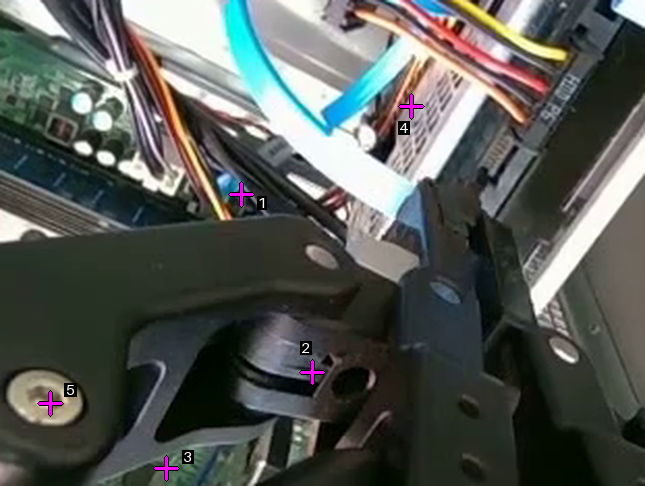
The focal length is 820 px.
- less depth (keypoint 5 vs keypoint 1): keypoint 5
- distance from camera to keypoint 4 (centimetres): 24.5
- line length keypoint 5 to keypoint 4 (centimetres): 18.8
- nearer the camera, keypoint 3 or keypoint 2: keypoint 2
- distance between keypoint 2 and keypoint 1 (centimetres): 19.9
